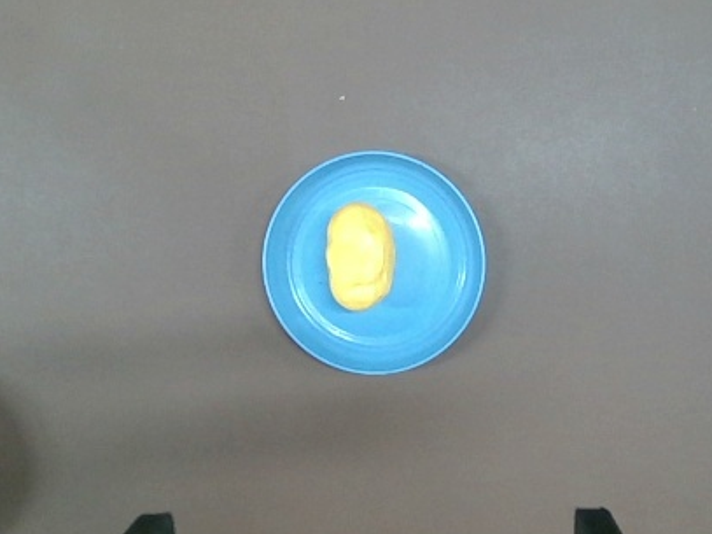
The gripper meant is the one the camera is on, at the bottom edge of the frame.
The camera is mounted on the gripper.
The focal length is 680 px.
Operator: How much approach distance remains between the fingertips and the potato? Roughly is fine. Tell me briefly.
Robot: The potato: 405 millimeters.
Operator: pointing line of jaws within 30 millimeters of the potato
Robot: No.
